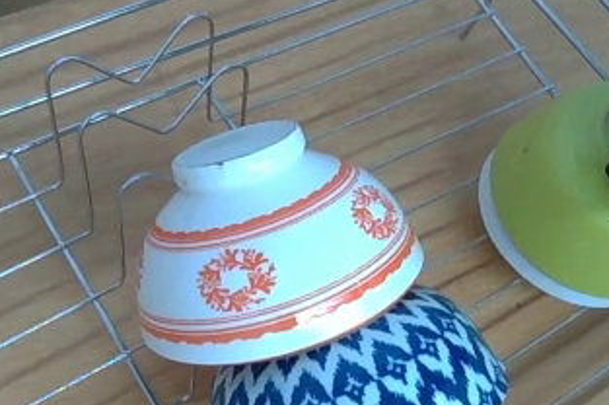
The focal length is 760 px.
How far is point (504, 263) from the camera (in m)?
0.426
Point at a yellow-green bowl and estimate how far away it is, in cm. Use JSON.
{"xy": [596, 248], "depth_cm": 34.4}
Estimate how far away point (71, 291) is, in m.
0.373
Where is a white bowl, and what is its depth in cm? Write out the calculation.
Pixel: (281, 248)
Edges: (140, 283), (393, 198)
Size in the image = √((393 - 140)² + (283 - 198)²) = 267 px
True size ≈ 9.2 cm
Distance = focal length · true size / size in the image = 760 · 9.2 / 267 = 26.2 cm
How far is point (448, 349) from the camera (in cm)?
25.3
